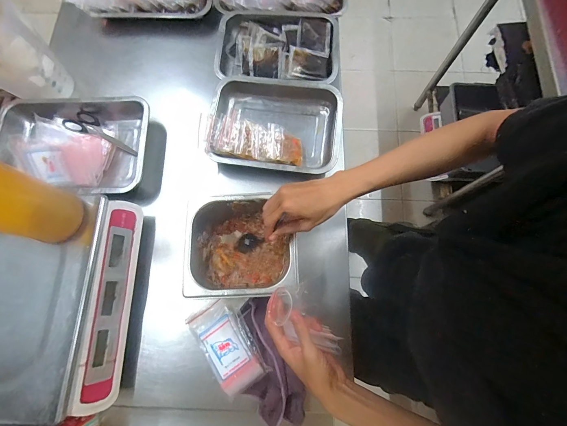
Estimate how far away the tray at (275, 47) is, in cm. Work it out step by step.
Endpoints: (218, 43), (338, 49)
Actual size ≈ 26.7 cm
Size in pixels = sqrt((338 - 218)^2 + (49 - 43)^2) = 120 px
Focal length ≈ 280 px
Distance = focal length * actual size / size in pixels = 280 * 26.7 / 120 = 62.3 cm
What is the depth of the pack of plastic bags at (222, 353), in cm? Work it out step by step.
Endpoints: (206, 306), (249, 385)
Actual size ≈ 15.1 cm
Size in pixels = sqrt((249 - 206)^2 + (385 - 306)^2) = 90 px
Distance = focal length * actual size / size in pixels = 280 * 15.1 / 90 = 47.0 cm
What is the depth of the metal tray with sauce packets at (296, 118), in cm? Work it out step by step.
Endpoints: (200, 117), (341, 132)
Actual size ≈ 28.8 cm
Size in pixels = sqrt((341 - 200)^2 + (132 - 117)^2) = 142 px
Distance = focal length * actual size / size in pixels = 280 * 28.8 / 142 = 56.8 cm
